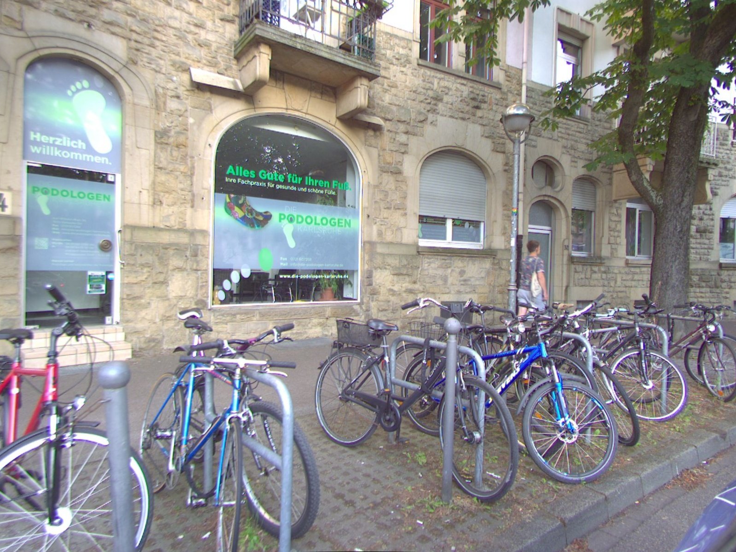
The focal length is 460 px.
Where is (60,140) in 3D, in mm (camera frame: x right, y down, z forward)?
(-3882, -1648, 5704)

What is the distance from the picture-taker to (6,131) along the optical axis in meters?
5.17

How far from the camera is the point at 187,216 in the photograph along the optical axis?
6.65 metres

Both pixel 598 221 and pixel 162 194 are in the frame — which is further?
pixel 598 221

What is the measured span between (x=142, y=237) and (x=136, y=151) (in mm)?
1124

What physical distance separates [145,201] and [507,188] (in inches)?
297

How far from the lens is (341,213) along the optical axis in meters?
8.27

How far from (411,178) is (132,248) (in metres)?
5.24

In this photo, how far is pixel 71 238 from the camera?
230 inches

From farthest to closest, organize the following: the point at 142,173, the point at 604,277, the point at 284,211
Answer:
the point at 604,277, the point at 284,211, the point at 142,173

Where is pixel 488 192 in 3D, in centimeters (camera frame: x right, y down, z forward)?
(273, -181, 1037)

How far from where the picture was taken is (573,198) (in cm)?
1163

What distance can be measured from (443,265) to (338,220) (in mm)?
2533

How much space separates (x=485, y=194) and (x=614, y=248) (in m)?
4.48

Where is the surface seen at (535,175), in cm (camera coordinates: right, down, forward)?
(413, -240, 1132)

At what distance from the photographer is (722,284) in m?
13.4

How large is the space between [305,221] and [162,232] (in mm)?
2360

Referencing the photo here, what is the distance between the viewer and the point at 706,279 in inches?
522

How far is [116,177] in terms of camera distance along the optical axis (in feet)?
20.2

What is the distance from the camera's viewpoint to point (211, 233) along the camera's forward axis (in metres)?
6.86

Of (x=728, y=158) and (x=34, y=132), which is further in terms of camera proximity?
(x=728, y=158)

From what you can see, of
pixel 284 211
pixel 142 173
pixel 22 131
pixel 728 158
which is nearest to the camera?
pixel 22 131
